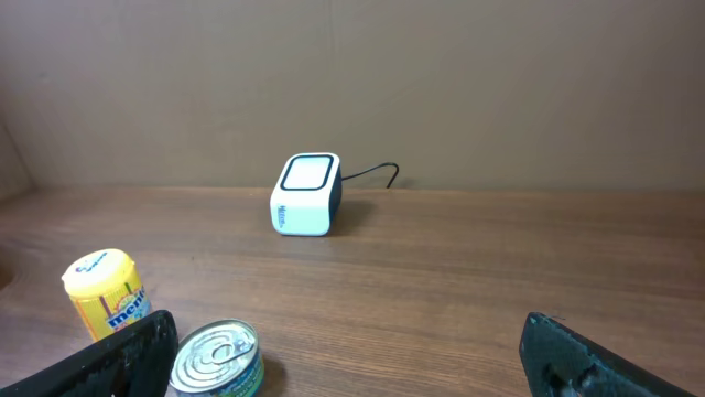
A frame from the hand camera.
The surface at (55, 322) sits forty-one centimetres from the camera.
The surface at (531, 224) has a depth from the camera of forty-nine centimetres.
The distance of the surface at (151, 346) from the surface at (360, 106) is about fifty-seven centimetres.
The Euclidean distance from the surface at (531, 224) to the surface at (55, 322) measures sixty centimetres.
